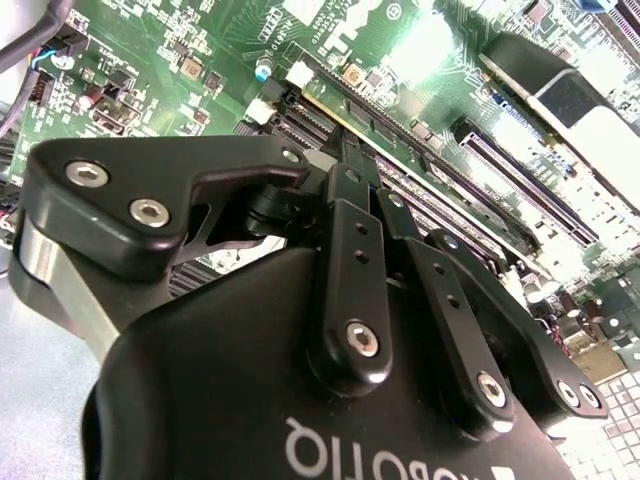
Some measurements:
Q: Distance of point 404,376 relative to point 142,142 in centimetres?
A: approx. 7.6 cm
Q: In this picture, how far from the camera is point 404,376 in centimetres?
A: approx. 7.7 cm
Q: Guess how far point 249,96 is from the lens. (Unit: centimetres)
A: approx. 16.1 cm
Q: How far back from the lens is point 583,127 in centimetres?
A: approx. 9.4 cm
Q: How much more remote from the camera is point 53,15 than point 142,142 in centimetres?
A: approx. 4.3 cm
